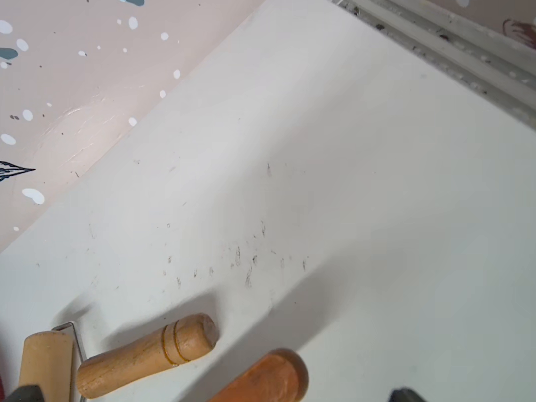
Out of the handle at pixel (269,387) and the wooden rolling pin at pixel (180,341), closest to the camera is the handle.
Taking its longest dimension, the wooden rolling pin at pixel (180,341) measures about 0.117 m.
